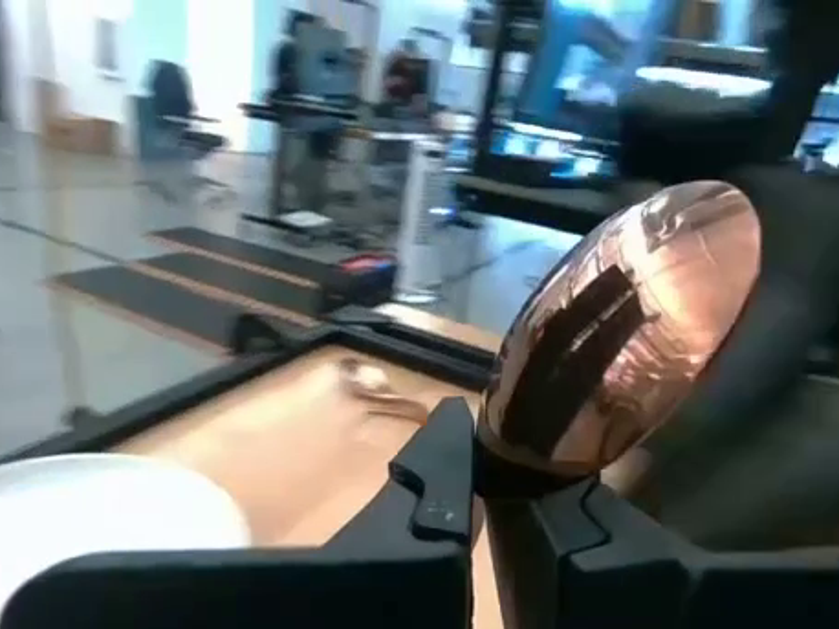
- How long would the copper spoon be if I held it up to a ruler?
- About 4.7 centimetres.
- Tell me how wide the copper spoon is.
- About 2.3 centimetres.
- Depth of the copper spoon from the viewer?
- About 7.3 centimetres.
